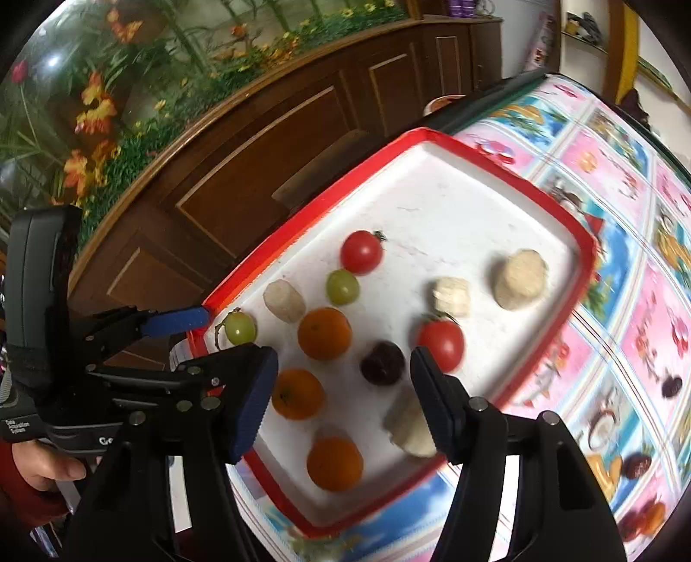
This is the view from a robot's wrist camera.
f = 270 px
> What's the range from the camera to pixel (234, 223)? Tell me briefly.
87.0 centimetres from the camera.
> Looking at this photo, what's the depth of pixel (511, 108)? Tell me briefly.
Maybe 24.1 centimetres.
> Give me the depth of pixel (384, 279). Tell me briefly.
Close to 19.7 centimetres.
